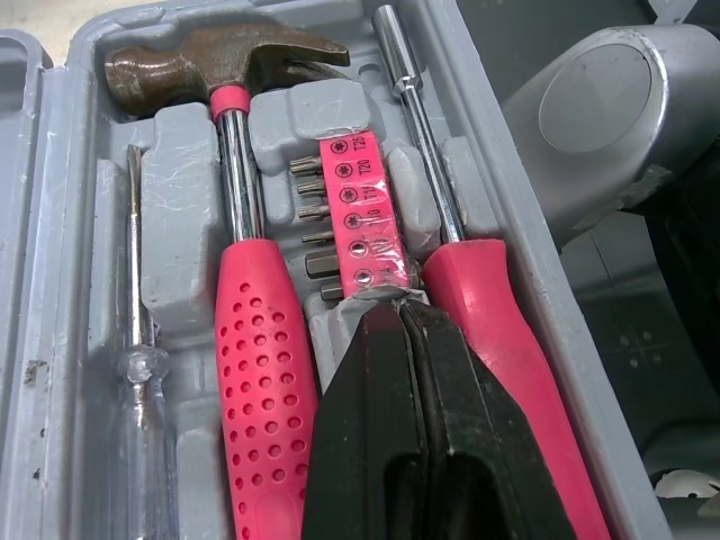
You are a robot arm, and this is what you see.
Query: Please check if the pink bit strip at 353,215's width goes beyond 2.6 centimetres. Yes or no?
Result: no
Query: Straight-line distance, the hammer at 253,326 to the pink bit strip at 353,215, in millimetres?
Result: 36 millimetres
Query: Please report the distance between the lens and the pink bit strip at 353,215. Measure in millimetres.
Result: 110 millimetres
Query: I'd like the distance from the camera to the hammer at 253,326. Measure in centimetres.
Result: 9.9 centimetres
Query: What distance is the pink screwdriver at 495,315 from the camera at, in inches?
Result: 3.8 inches
